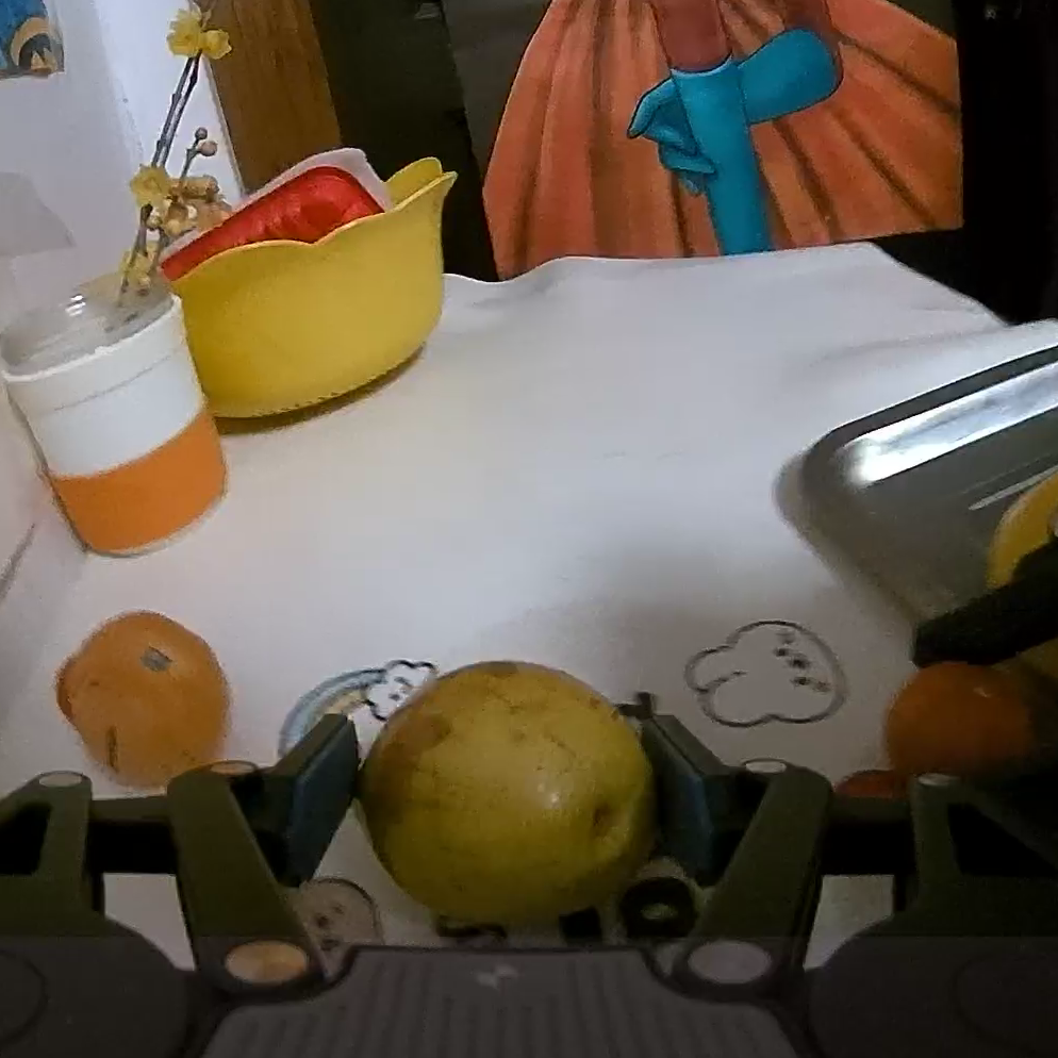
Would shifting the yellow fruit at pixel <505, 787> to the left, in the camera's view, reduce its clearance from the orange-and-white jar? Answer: yes
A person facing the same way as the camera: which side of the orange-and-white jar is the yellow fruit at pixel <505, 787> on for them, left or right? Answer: right
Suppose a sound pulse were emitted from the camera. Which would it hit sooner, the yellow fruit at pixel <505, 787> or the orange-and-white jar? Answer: the yellow fruit
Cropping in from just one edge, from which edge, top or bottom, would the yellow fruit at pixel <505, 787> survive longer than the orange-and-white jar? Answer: top
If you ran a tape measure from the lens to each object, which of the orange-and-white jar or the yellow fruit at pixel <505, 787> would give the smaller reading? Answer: the yellow fruit
